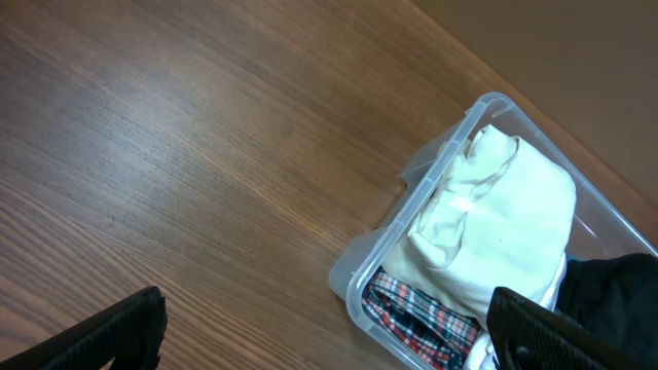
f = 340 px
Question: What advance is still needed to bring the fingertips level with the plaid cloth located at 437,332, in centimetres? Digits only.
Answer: 17.5

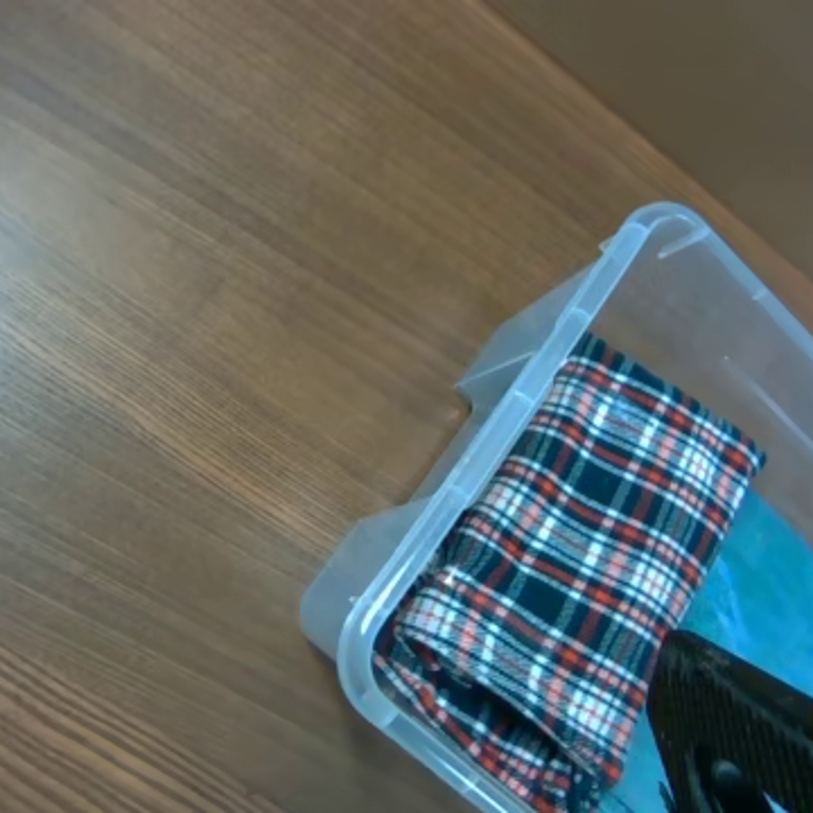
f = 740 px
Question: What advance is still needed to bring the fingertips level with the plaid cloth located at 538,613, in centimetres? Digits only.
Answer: 21.2

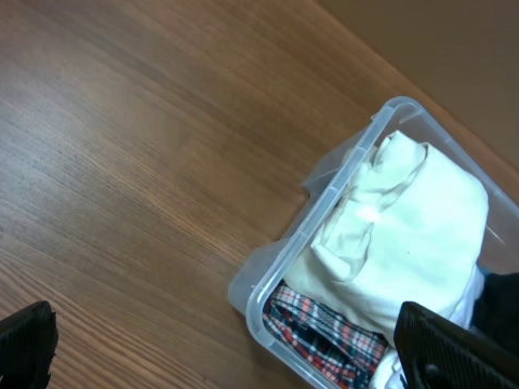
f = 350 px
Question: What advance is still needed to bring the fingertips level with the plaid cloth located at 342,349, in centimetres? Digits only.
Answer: 17.7

